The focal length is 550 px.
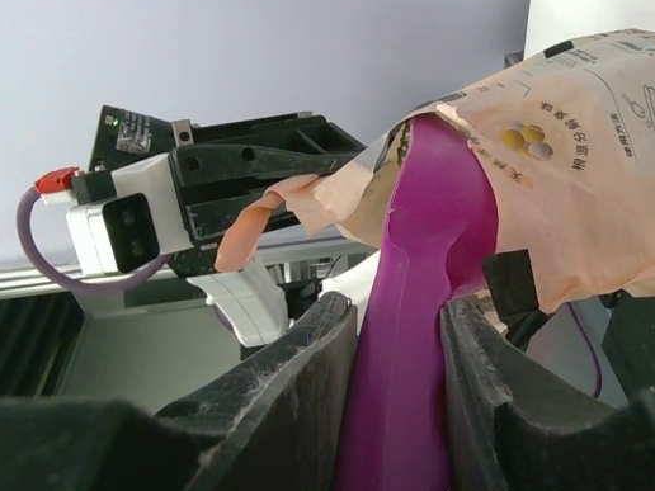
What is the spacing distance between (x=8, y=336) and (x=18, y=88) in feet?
9.64

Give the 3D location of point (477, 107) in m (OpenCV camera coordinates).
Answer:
(0.061, -0.056, 0.214)

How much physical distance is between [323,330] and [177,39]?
0.69 metres

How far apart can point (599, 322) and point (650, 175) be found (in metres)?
0.39

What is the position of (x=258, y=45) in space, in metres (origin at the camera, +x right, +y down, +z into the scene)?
(-0.086, -0.260, 0.719)

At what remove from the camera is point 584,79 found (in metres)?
0.21

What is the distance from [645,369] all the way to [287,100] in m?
0.56

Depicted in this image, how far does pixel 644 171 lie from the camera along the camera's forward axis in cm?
19.2

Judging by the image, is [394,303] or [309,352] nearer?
[309,352]

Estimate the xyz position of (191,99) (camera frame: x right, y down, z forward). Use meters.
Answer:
(-0.183, -0.201, 0.777)

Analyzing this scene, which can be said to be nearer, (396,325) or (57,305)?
(396,325)

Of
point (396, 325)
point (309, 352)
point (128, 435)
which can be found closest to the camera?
point (128, 435)

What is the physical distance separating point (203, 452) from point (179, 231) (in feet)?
1.03

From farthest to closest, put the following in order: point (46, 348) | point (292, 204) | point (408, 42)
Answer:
1. point (46, 348)
2. point (408, 42)
3. point (292, 204)

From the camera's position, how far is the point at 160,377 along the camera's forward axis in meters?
3.42

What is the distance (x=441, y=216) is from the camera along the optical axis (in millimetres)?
164

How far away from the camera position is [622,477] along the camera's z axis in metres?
0.03

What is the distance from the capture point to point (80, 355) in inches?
140.90

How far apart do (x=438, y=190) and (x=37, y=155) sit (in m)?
0.81

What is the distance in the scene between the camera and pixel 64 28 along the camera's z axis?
709mm

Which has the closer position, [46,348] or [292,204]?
[292,204]

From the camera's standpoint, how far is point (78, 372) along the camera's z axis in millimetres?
3514

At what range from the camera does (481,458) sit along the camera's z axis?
68 millimetres
